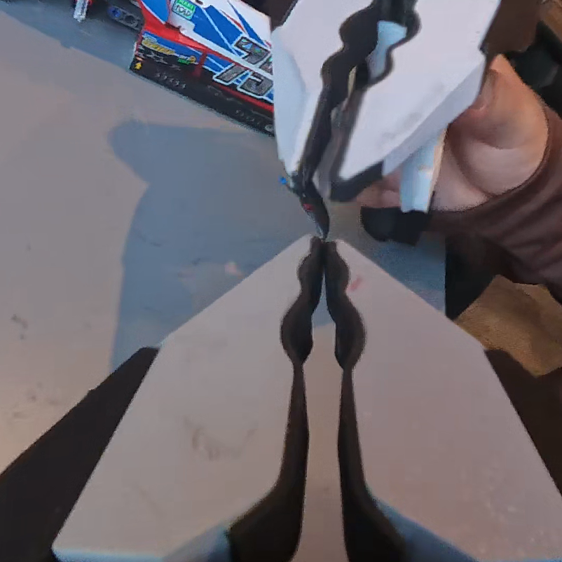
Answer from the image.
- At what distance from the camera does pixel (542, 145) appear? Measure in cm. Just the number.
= 25.0
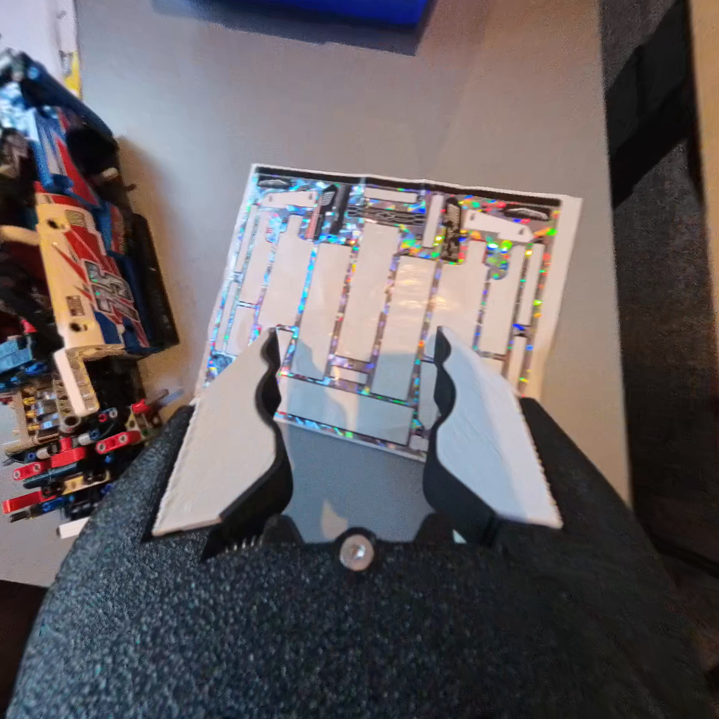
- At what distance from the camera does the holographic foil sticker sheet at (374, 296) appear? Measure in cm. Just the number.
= 18.0
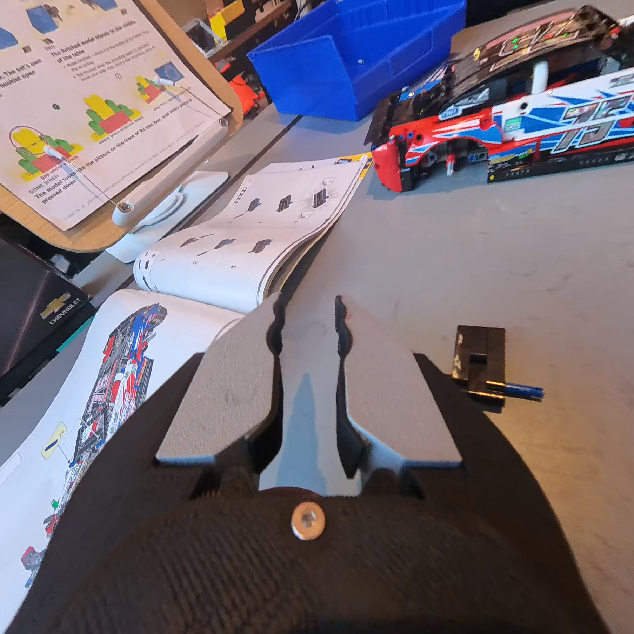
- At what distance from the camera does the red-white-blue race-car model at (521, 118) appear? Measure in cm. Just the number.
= 21.7
